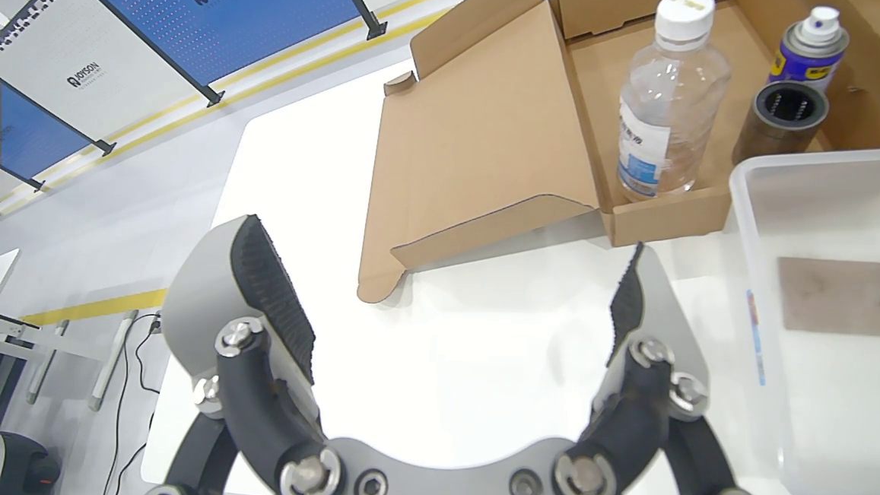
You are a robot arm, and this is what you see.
Counting pixel columns from the left edge, does the dark metal cylinder at column 780, row 120 come after the middle column?
1. yes
2. no
=> 1
Which vertical rule-of-thirds line is the dark metal cylinder at column 780, row 120 farther from: left or right?
1. left
2. right
=> 1
